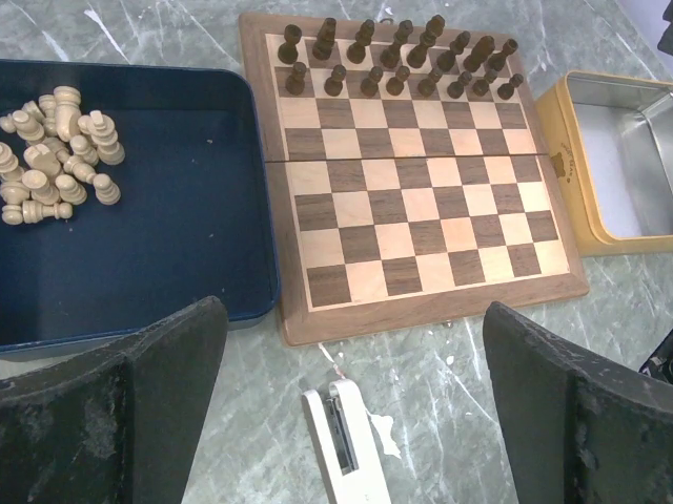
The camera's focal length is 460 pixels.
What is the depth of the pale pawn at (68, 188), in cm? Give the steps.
True size ≈ 2.4 cm
Endpoints: (57, 177), (82, 203)
Size in the image = √((82 − 57)² + (203 − 177)²) = 36 px
Depth = focal length × true size / size in the image = 460 × 2.4 / 36 = 30.7 cm
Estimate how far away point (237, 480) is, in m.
0.313
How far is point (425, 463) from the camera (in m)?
0.358
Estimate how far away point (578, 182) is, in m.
0.434
